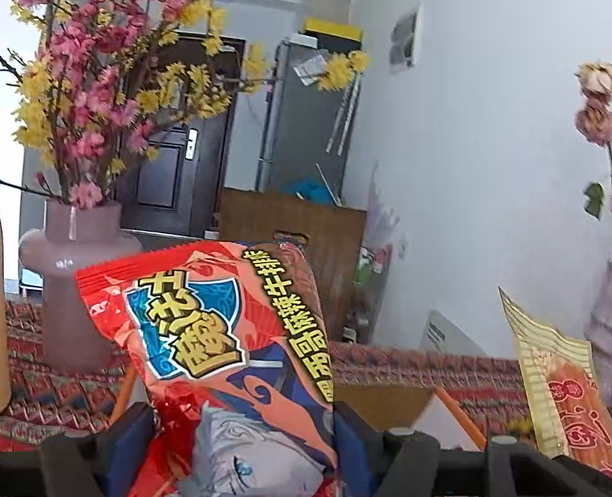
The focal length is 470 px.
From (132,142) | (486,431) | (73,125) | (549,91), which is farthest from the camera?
(549,91)

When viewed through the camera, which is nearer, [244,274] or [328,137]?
[244,274]

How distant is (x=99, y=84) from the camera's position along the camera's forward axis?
0.366m

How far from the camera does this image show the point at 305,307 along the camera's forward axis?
173mm

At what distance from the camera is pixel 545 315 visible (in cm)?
109.2

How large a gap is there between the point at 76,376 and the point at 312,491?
1.489 ft

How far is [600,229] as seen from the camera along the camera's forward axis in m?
0.937

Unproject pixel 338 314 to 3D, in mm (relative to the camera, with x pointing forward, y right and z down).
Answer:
(1301, 90, 180)

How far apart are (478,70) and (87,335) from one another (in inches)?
61.92

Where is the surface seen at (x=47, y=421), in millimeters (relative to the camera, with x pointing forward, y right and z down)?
(386, -249, 166)

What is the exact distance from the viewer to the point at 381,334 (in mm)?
2151

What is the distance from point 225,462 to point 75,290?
0.429 m

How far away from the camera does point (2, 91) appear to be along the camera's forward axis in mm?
2194

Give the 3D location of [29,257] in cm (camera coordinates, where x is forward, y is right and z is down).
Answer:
(44.8, -29.7, 0.4)

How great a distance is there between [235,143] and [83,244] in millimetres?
4347

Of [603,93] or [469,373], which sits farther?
[469,373]

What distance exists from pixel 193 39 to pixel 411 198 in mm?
3304

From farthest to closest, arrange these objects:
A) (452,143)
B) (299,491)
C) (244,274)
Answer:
1. (452,143)
2. (244,274)
3. (299,491)

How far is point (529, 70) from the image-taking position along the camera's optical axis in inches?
49.25

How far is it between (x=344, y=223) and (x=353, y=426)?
116.2cm

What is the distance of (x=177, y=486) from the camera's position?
4.71 inches

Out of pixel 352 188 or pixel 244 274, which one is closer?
pixel 244 274

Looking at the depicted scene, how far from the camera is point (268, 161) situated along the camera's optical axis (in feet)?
10.225
